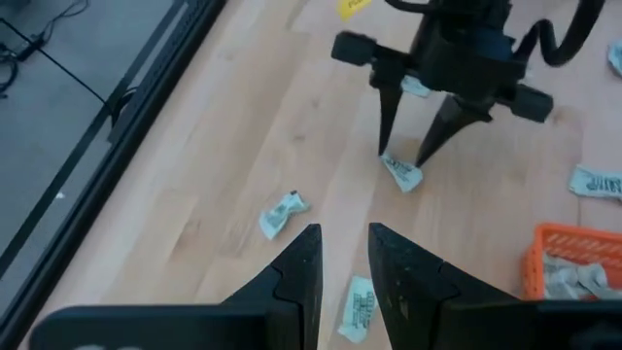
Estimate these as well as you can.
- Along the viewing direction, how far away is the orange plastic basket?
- 9.8 inches
